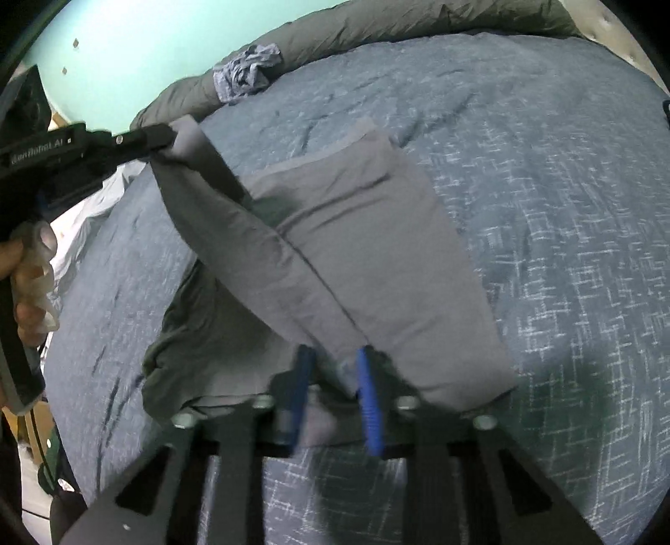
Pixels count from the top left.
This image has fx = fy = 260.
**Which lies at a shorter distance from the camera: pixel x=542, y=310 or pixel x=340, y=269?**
Pretty sure it's pixel x=542, y=310.

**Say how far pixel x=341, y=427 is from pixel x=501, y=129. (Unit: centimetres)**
They're about 25.9 cm apart.

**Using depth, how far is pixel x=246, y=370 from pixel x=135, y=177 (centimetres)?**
It's about 134.3 cm.

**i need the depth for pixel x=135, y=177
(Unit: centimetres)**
91.1 cm or so.

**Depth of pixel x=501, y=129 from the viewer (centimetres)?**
About 16.1 cm.

